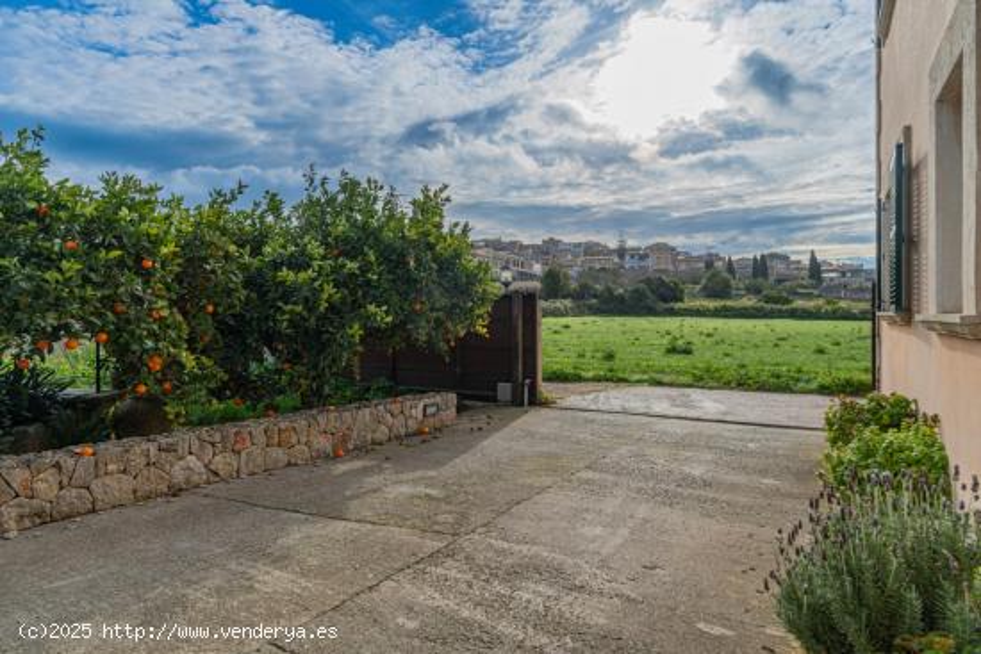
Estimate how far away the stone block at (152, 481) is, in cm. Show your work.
Opposite edges: (135, 483), (169, 483)
Physical size ≈ 27.6 cm
Size in the image = 169 − 135 = 34 px
Focal length ≈ 620 px
Distance = focal length × physical size ÷ size in the image = 620 × 27.6 ÷ 34 = 503.3 cm
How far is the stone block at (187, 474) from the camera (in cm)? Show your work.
Opposite edges: (170, 473), (208, 473)
Physical size ≈ 32.3 cm
Size in the image = 208 − 170 = 38 px
Distance = focal length × physical size ÷ size in the image = 620 × 32.3 ÷ 38 = 527.0 cm
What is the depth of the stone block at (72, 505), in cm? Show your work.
Opposite edges: (51, 507), (93, 507)
Physical size ≈ 30.4 cm
Size in the image = 93 − 51 = 42 px
Distance = focal length × physical size ÷ size in the image = 620 × 30.4 ÷ 42 = 448.8 cm
